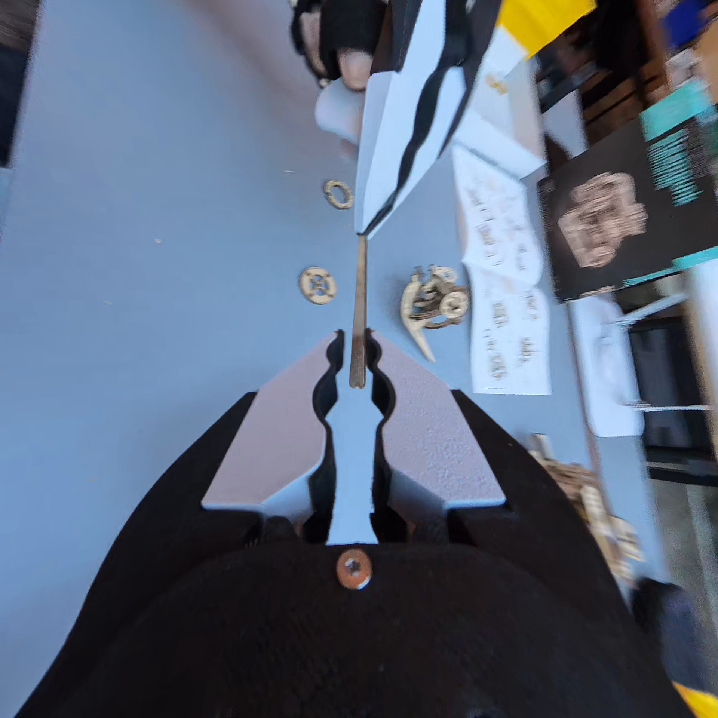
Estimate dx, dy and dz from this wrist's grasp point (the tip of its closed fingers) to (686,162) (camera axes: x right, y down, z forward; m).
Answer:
(0.353, -0.198, 0.170)

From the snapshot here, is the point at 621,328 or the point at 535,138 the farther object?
the point at 621,328

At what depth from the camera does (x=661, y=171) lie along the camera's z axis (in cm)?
34.1

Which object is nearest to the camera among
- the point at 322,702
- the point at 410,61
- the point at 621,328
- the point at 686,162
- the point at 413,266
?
the point at 322,702

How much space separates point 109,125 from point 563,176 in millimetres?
525

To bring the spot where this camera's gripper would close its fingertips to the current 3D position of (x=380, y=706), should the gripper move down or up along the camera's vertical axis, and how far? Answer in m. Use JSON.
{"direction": "down", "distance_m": 0.056}

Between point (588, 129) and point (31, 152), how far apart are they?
12.263ft

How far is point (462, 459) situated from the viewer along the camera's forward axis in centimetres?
7.3

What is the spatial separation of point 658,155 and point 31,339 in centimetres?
58.5

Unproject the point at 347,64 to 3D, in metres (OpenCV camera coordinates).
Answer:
(-0.006, -0.139, 0.142)

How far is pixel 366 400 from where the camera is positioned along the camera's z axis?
247 mm

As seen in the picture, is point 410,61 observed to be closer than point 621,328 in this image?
Yes

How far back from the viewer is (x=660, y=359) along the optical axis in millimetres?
1029

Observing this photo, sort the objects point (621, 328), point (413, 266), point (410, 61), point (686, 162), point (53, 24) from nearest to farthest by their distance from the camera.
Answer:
point (410, 61) → point (53, 24) → point (413, 266) → point (686, 162) → point (621, 328)

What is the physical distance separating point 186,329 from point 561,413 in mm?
439

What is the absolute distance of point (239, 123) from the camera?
22.7cm

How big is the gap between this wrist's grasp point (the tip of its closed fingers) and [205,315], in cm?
10.7

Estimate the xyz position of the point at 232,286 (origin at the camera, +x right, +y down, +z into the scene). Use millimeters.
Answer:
(-86, -50, 206)

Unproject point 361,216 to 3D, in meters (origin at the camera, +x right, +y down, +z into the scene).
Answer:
(0.001, -0.073, 0.155)

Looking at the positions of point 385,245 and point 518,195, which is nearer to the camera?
point 385,245

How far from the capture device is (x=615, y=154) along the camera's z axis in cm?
38.0

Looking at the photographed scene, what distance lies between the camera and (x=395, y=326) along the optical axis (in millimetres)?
276

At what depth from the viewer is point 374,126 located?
0.446 ft

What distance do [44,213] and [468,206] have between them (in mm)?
369

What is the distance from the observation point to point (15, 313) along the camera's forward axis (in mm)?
149

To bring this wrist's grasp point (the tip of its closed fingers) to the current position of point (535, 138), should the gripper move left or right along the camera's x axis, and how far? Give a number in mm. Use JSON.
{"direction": "right", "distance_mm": 253}

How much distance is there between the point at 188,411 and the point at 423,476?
162mm
